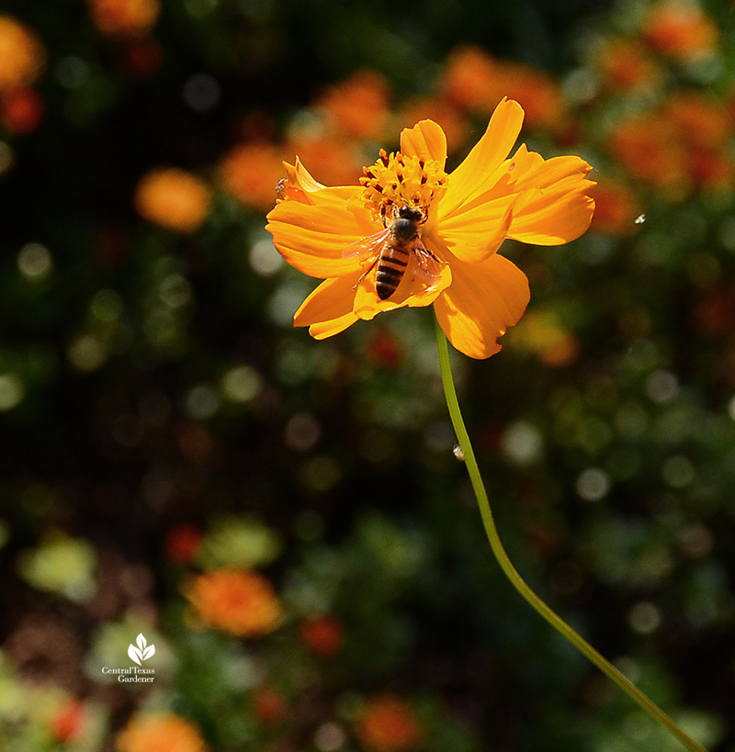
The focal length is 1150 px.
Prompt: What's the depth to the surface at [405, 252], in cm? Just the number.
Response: 15.8

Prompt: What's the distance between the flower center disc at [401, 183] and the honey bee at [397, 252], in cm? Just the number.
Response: 1.5

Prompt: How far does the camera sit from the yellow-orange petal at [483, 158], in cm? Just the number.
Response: 15.4

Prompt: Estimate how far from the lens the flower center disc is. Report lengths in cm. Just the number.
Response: 16.6

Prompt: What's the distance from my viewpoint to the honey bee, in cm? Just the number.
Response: 15.6

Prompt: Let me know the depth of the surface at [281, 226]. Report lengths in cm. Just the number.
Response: 15.6

